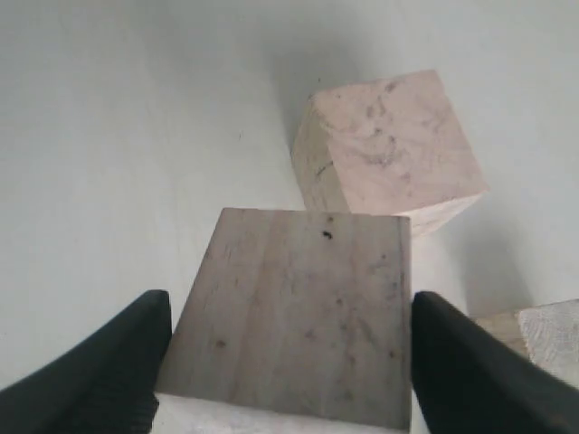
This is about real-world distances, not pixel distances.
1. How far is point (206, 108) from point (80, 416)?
~28.0 cm.
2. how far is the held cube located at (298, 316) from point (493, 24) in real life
~36.8 cm.
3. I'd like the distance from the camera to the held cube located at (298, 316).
~11.9 cm.
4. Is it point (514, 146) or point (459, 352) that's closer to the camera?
Point (459, 352).
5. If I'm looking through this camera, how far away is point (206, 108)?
~33.0 cm.
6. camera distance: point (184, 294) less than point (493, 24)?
Yes.
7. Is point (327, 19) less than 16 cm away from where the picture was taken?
No.
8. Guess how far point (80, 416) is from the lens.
~7.1 cm.
